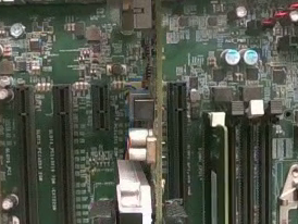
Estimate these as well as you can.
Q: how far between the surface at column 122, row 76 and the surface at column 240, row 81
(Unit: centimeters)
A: Close to 6.5 centimeters.
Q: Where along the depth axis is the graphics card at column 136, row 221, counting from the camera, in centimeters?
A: Roughly 13.5 centimeters from the viewpoint.
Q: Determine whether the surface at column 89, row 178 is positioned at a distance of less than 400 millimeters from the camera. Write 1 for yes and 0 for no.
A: 1
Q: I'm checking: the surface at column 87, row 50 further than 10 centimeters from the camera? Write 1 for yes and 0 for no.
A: 1
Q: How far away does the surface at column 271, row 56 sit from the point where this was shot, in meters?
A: The surface at column 271, row 56 sits about 0.239 meters away.
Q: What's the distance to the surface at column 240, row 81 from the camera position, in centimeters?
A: The surface at column 240, row 81 sits about 23.9 centimeters away.
